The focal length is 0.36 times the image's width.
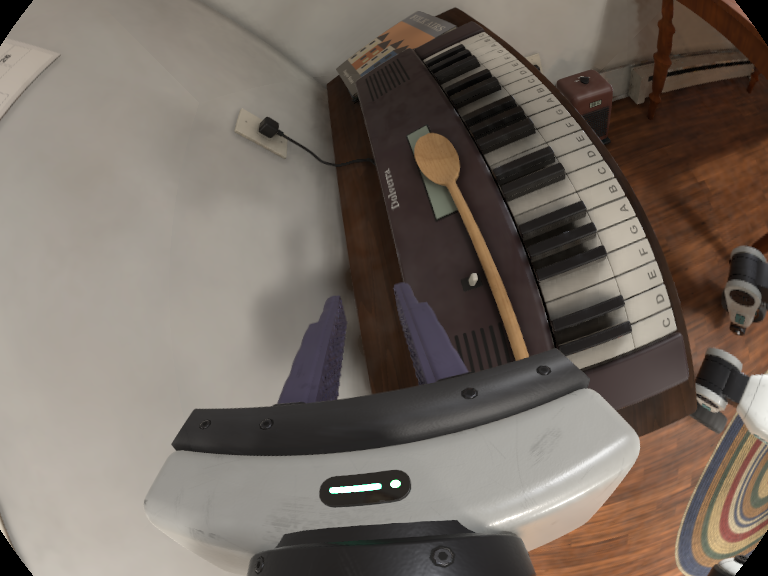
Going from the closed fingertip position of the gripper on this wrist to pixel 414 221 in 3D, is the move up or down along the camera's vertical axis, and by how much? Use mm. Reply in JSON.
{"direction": "up", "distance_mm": 88}

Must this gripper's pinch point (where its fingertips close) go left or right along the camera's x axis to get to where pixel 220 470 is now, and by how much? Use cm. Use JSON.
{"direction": "left", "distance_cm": 3.1}

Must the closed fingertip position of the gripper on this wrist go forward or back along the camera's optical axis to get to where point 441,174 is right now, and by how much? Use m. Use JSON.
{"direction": "forward", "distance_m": 0.078}

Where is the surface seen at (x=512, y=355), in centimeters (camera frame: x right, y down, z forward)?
(11.6, 6.1, 22.4)

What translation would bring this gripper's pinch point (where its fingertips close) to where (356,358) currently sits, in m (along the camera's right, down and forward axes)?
(-0.034, 0.103, 0.227)

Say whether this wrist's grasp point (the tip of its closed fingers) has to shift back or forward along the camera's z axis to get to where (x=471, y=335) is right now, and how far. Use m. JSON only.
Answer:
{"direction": "forward", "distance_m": 0.041}

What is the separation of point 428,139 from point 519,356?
0.267 metres

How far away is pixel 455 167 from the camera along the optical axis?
27.8 cm

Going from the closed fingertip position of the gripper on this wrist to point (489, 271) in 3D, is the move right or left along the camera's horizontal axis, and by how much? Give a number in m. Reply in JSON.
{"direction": "right", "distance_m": 0.107}

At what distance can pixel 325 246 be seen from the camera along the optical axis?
1.520 ft

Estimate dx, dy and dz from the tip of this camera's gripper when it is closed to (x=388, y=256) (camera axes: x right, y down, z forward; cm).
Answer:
(1.7, -5.7, 18.3)

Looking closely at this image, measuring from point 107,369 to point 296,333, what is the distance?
0.241 metres

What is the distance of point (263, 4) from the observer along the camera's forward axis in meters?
0.370

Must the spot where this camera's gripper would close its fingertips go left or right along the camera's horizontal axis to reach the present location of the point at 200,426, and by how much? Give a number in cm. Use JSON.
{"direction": "left", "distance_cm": 4.8}

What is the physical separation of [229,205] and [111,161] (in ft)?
0.572

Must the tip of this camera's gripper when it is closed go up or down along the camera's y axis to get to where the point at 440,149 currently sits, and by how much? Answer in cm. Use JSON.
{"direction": "up", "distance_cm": 17.8}

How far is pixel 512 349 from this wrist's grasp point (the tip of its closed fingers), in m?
0.131

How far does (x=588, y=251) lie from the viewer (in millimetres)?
194

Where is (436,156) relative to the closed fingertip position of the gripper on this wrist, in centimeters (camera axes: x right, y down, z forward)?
(7.3, -16.8, 8.8)

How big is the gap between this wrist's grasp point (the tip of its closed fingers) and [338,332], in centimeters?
4.9
